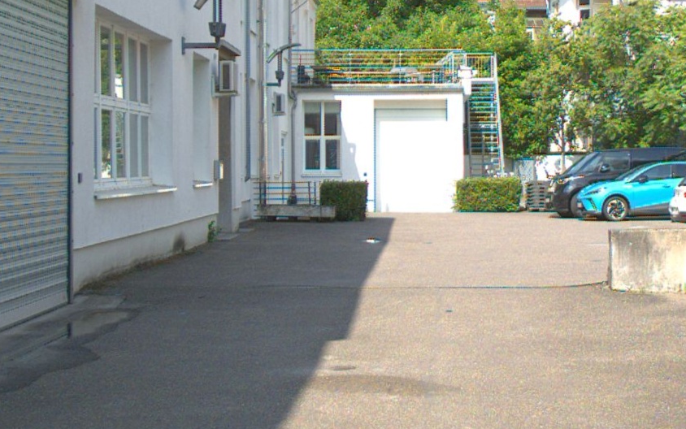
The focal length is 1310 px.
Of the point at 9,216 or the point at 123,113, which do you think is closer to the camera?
the point at 9,216

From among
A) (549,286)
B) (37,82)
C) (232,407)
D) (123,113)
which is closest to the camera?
(232,407)

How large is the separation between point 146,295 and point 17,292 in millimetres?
2473

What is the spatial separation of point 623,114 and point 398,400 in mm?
43691

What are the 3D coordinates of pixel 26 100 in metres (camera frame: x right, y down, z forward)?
(-3.05, -1.05, 12.79)

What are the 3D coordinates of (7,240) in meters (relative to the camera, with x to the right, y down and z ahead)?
(-3.08, 0.22, 12.27)

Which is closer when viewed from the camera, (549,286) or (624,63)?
(549,286)

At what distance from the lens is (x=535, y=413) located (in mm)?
7892

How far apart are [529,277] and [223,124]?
41.3ft

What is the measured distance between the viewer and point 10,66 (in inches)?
478

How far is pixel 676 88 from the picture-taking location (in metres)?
47.4

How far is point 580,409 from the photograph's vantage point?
7892 mm

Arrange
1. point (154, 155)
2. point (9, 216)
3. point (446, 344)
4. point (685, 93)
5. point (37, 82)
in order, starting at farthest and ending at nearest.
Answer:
point (685, 93) > point (154, 155) > point (37, 82) > point (9, 216) > point (446, 344)

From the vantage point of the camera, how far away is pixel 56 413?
8081mm

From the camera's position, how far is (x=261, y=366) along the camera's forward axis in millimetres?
10149

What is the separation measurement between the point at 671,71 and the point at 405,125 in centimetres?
1085

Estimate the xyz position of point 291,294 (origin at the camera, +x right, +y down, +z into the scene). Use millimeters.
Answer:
(-567, 844, 14641)

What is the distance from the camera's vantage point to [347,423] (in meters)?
7.69

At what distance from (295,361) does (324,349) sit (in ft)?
2.27

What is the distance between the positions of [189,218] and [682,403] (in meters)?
14.5

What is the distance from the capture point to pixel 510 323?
39.7 ft

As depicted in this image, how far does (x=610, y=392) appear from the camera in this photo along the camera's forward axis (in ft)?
27.4

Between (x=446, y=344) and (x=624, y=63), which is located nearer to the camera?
(x=446, y=344)
